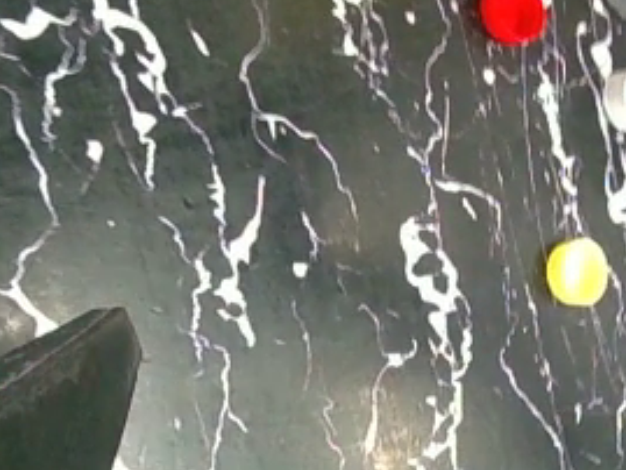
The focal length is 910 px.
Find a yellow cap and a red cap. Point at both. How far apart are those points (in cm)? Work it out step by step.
Yellow cap: pixel (575, 264), depth ~ 43.1 cm
Red cap: pixel (515, 17), depth ~ 43.4 cm
Offset in the image plane ~ 12.1 cm
Depth offset = 43.4 - 43.1 = 0.3 cm
Straight-line distance = sqrt(offset in the image plane**2 + depth offset**2) = sqrt(12.1**2 + 0.3**2) = 12.1 cm
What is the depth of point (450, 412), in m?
0.394
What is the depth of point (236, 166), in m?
0.349
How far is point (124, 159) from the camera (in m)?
0.325
